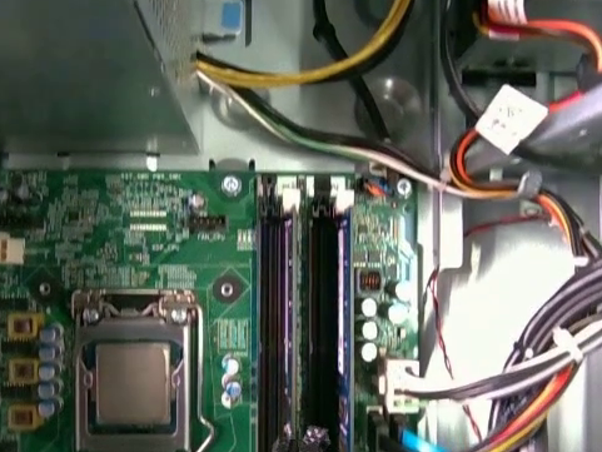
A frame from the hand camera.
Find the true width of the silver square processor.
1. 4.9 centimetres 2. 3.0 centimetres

2

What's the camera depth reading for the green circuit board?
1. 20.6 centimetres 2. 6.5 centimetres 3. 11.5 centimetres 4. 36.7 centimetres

1

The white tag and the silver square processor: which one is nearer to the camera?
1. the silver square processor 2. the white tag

2

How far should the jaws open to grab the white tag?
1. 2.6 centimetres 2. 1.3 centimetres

2

